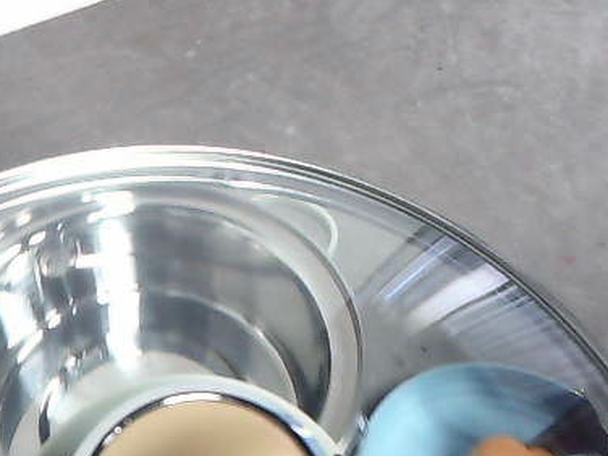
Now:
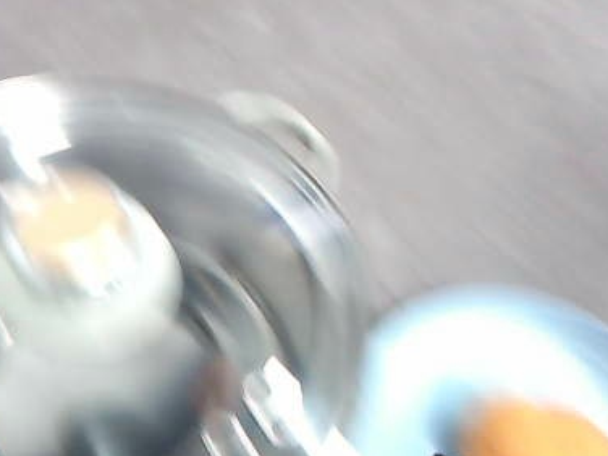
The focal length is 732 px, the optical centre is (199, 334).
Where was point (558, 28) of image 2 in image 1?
[552, 143]
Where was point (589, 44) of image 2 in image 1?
[579, 157]
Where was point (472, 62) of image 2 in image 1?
[476, 169]
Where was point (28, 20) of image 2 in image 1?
[104, 126]
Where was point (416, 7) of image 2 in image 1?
[428, 124]
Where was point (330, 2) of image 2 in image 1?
[355, 118]
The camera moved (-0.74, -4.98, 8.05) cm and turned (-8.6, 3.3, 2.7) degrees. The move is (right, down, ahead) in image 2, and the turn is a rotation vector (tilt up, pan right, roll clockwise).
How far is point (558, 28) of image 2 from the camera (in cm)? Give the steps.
In image 1: (552, 143)
Lens distortion: small
Corrected for the turn = (552, 143) rotated by (8.6, -3.3, -2.7) degrees = (506, 10)
Disparity in x = 506 - 558 = -52 px
Pixels from centre = 506 - 199 = 307 px
Depth = (focal length · move right - pixels from centre · move ahead) / disparity = (732 · (-0.74) - 307 · 8.05) / (-52) = (-541.68 - 2471.35) / (-52) = -3013.03 / (-52) = 57.9 cm
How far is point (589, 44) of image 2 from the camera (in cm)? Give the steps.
In image 1: (579, 157)
Lens distortion: small
Corrected for the turn = (579, 157) rotated by (8.6, -3.3, -2.7) degrees = (533, 25)
Disparity in x = 533 - 589 = -56 px
Pixels from centre = 533 - 199 = 334 px
Depth = (focal length · move right - pixels from centre · move ahead) / disparity = (732 · (-0.74) - 334 · 8.05) / (-56) = (-541.68 - 2688.7) / (-56) = -3230.38 / (-56) = 57.7 cm
